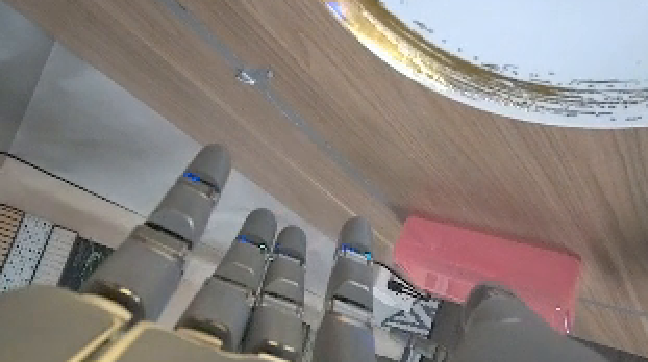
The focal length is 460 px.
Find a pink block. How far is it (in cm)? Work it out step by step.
Pixel: (455, 256)
Opposite edges: (394, 250), (574, 294)
Apparent span = √((574 − 394)² + (294 − 250)²) = 185 px
Actual span ≈ 20.5 cm
Depth = focal length × actual span ÷ apparent span = 460 × 20.5 ÷ 185 = 51.0 cm
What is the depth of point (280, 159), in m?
0.61
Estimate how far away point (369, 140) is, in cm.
44.0
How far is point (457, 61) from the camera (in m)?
0.28
